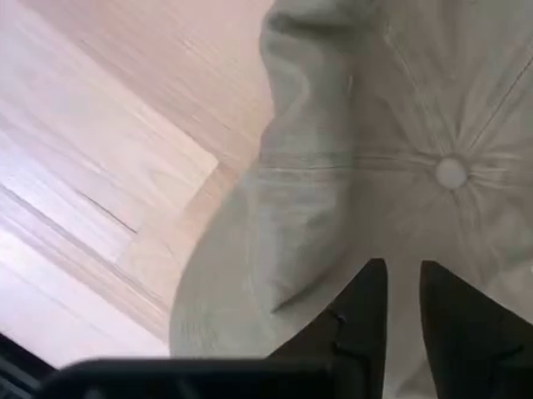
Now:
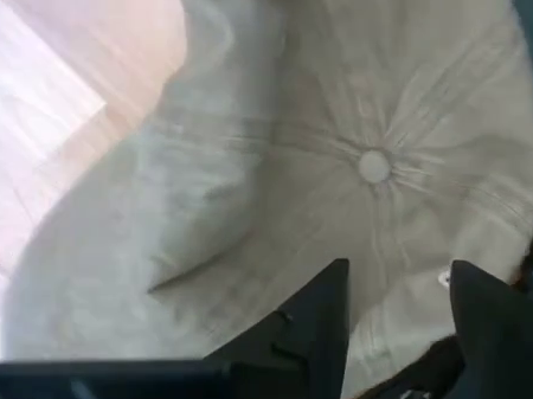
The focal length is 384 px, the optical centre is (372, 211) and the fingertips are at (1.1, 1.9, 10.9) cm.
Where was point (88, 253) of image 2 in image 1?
[223, 285]
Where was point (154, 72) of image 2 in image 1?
[252, 129]
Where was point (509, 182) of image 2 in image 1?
out of view
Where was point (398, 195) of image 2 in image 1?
[479, 196]
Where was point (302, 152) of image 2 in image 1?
[383, 171]
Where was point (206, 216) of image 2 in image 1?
[309, 241]
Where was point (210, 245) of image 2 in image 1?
[315, 266]
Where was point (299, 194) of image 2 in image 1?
[385, 210]
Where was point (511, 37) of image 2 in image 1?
out of view
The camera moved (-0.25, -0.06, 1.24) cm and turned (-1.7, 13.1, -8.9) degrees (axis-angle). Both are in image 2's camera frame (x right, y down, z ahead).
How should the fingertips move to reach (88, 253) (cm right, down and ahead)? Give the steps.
In image 1: (223, 285)
Lens distortion: small, but the point shifts too little to triangulate reliably
Estimated depth ≈ 15.3 cm
Right of the camera ≈ -11.5 cm
Down from the camera ≈ 1.7 cm
From the fingertips = (right, down, depth) − fingertips = (-11.5, 1.7, 15.3) − (1.1, 1.9, 10.9) = (-12.6, -0.2, 4.4) cm
If I closed now, would that point be between the fingertips? no
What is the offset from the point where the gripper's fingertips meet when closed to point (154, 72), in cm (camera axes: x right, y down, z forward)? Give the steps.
In image 1: (252, 129)
Lens distortion: small
Corrected for the turn = (252, 129) rotated by (1.7, -13.1, 8.9) degrees = (163, 81)
Disparity in x = 163 − 154 = 9 px, too small to triangulate
Estimated depth ≈ 16.4 cm
Right of the camera = (x − centre x) × depth ÷ focal length = (154 − 372) × 16.4 ÷ 384 = -9.3 cm
Down from the camera = (y − centre y) × depth ÷ focal length = (72 − 211) × 16.4 ÷ 384 = -5.9 cm
From the fingertips = (right, down, depth) − fingertips = (-9.3, -5.9, 16.4) − (1.1, 1.9, 10.9) = (-10.4, -7.8, 5.5) cm
If I closed now, would that point be between the fingertips? no
